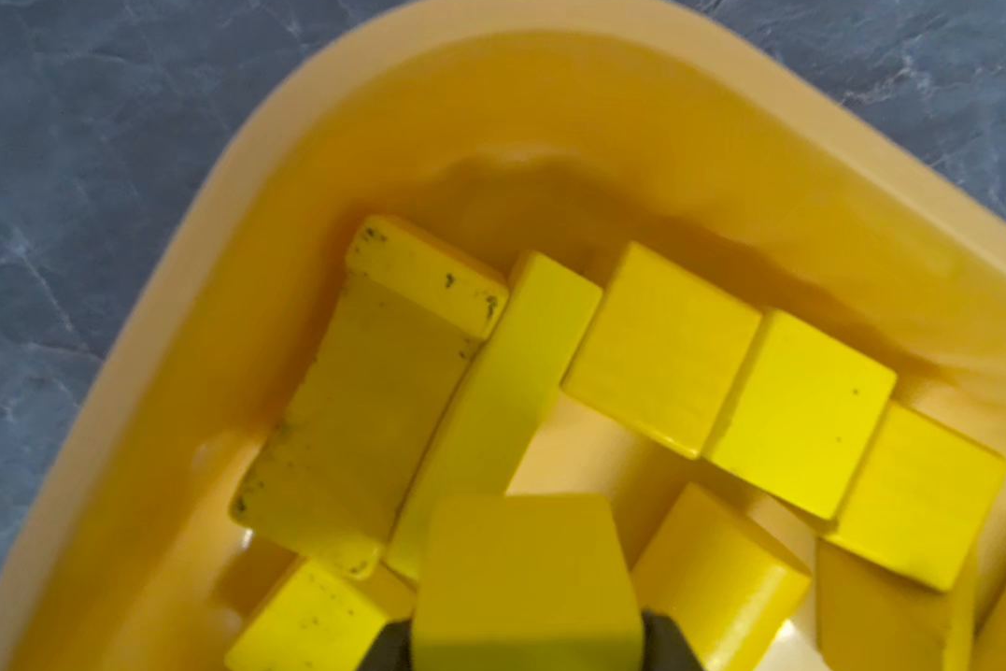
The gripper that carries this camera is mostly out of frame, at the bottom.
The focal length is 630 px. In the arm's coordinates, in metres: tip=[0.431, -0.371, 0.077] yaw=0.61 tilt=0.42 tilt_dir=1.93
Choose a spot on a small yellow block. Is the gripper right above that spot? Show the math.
Small yellow block: pixel (503, 400)
Going straight down, the gripper lands at: (514, 657)
Error right in the image ≈ 0.000 m
Error up in the image ≈ 0.032 m
Image right, in the arm's axes = (cos(yaw), sin(yaw)) = (cos(0.61), sin(0.61)) = (0.820, 0.573)
Image up, in the arm's axes = (-sin(yaw), cos(yaw)) = (-0.573, 0.820)
Move = error right · image right + error up · image up = 0.000 · (0.820, 0.573) + 0.032 · (-0.573, 0.820) = (-0.018, 0.026) m
Goal = tip + move = (0.431, -0.371) + (-0.018, 0.026) = (0.413, -0.345) m
Length of the move = √((-0.018)² + 0.026²) = 0.032 m
Lined up (within 0.02 m)? 0.032 ≥ 0.02, so no
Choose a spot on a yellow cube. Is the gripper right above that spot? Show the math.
Yellow cube: pixel (528, 626)
Going straight down, the gripper lands at: (514, 657)
Error right in the image ≈ 0.000 m
Error up in the image ≈ 0.012 m
Image right, in the arm's axes = (cos(yaw), sin(yaw)) = (cos(0.61), sin(0.61)) = (0.820, 0.573)
Image up, in the arm's axes = (-sin(yaw), cos(yaw)) = (-0.573, 0.820)
Move = error right · image right + error up · image up = 0.000 · (0.820, 0.573) + 0.012 · (-0.573, 0.820) = (-0.007, 0.010) m
Goal = tip + move = (0.431, -0.371) + (-0.007, 0.010) = (0.424, -0.361) m
Length of the move = √((-0.007)² + 0.010²) = 0.012 m
Lined up (within 0.02 m)? 0.012 < 0.02, so yes
